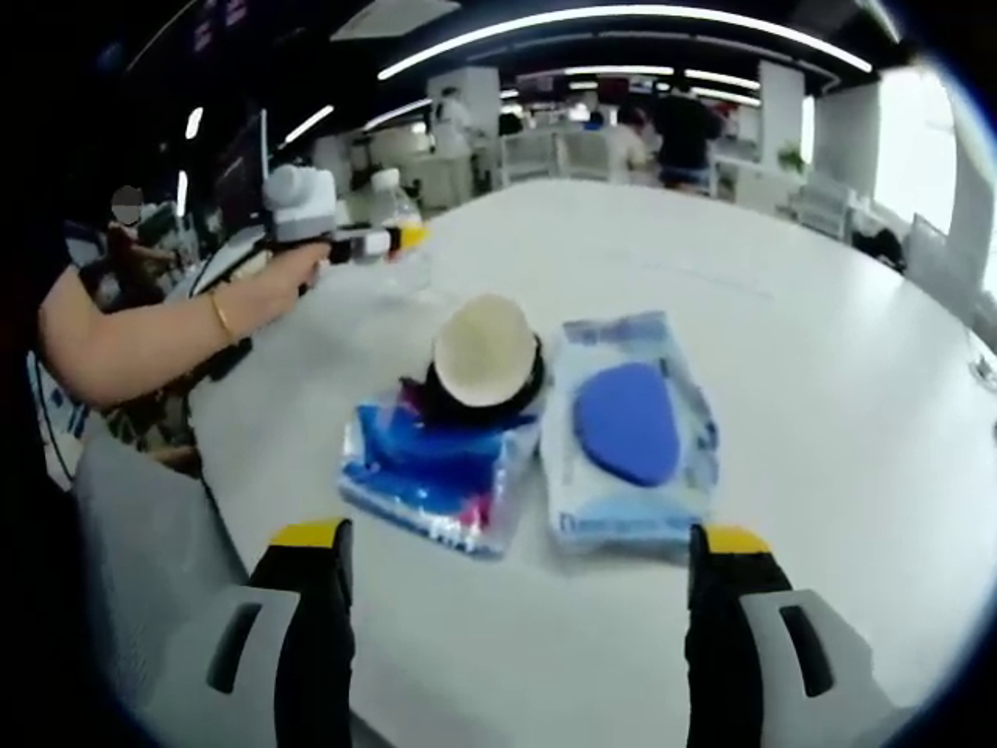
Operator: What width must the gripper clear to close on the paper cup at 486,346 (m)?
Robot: approximately 0.073 metres
